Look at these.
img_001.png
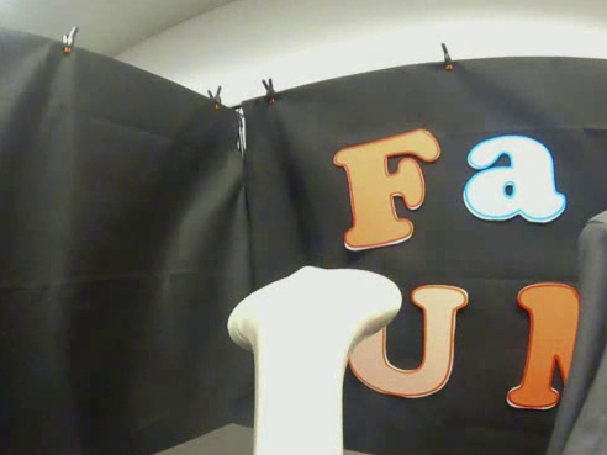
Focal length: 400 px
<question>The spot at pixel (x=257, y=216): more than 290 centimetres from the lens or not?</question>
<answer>no</answer>
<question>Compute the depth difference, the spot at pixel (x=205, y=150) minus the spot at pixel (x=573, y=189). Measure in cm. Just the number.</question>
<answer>40</answer>
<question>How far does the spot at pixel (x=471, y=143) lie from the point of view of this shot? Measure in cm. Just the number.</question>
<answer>110</answer>
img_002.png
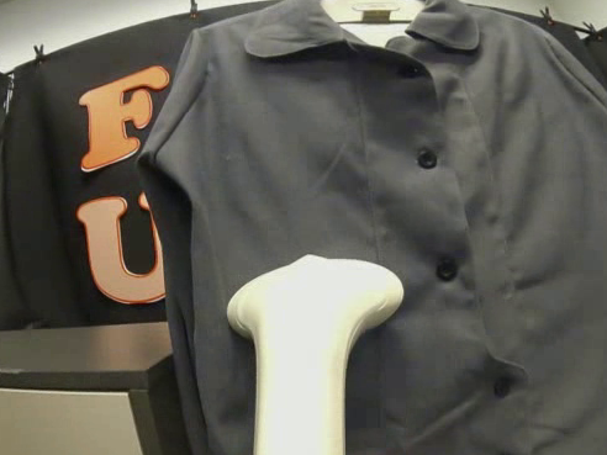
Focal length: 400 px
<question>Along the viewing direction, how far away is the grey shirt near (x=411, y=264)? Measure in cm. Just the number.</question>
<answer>32</answer>
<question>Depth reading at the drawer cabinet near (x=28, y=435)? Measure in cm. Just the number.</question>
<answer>28</answer>
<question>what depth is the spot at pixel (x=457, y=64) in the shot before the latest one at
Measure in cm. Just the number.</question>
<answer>119</answer>
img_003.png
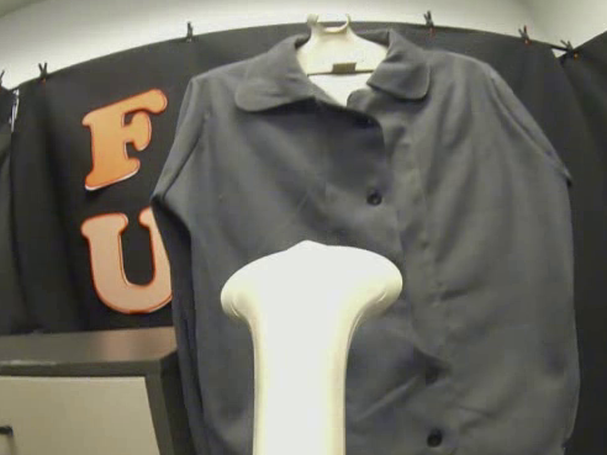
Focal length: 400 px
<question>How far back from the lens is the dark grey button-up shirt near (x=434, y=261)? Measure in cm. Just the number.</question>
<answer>42</answer>
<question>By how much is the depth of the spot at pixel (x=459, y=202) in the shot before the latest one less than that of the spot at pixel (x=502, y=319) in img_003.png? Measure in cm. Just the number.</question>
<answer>7</answer>
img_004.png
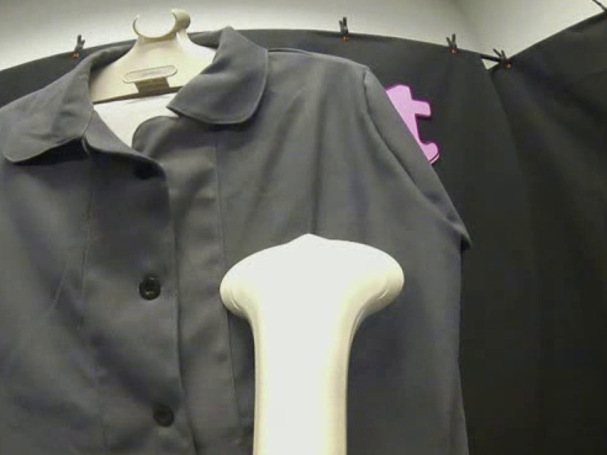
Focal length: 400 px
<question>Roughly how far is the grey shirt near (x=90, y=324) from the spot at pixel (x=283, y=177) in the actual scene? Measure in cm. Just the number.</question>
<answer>21</answer>
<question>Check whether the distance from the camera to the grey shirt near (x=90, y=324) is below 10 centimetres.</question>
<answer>no</answer>
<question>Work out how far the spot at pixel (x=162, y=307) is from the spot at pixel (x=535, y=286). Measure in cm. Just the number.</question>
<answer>119</answer>
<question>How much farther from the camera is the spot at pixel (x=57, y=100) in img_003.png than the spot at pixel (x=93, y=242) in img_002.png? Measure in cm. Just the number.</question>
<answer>23</answer>
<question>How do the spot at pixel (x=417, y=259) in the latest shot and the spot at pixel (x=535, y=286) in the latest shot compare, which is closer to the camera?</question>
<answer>spot at pixel (x=417, y=259) in the latest shot</answer>
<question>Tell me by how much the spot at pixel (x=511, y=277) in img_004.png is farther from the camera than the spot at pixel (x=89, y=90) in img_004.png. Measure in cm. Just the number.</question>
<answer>72</answer>
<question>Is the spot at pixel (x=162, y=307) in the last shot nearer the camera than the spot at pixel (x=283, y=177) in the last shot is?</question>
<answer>yes</answer>
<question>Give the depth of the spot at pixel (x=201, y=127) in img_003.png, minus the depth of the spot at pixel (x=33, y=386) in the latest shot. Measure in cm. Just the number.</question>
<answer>25</answer>
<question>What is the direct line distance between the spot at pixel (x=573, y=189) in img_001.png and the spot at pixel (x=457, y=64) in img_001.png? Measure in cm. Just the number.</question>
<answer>60</answer>
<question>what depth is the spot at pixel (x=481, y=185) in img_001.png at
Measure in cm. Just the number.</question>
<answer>105</answer>
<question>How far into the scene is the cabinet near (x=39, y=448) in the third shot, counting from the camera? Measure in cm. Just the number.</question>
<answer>36</answer>
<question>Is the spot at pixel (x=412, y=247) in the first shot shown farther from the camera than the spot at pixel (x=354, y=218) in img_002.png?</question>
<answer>yes</answer>
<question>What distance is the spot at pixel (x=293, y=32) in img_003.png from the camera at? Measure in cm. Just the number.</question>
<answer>136</answer>
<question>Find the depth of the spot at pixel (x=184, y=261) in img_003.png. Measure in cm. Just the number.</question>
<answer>44</answer>
